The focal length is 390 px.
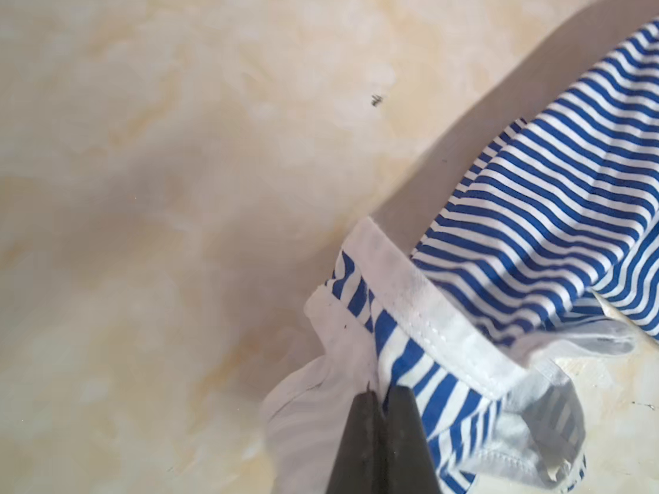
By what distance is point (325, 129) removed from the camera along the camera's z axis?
0.823 ft

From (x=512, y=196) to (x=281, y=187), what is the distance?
14.2 centimetres

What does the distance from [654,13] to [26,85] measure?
0.433 metres

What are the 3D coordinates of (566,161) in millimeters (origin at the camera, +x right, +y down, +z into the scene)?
(147, -49, 225)

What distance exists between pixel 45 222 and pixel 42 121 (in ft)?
0.183

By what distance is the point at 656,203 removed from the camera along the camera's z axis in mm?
212

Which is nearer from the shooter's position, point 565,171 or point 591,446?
point 565,171

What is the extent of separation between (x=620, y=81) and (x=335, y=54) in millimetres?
185

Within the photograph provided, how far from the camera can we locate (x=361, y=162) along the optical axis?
251 mm

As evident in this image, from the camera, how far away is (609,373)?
0.253 m

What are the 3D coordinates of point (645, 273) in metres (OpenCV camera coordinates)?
(0.208, 0.017, 0.241)

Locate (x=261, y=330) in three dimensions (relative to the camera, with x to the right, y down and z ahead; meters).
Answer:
(-0.038, 0.045, 0.249)

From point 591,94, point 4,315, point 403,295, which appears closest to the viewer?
point 403,295

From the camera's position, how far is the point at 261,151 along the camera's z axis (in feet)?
0.820

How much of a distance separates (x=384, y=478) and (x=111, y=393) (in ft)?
0.700

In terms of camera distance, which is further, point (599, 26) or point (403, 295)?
point (599, 26)

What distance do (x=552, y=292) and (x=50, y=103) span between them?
30.8cm

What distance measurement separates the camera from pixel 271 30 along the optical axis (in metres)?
0.251

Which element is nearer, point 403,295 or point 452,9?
point 403,295

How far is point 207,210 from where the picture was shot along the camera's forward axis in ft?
0.817

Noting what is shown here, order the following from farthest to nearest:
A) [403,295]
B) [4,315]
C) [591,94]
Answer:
[4,315] > [591,94] > [403,295]

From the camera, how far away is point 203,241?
0.249 m

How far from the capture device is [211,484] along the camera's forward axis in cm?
24.7
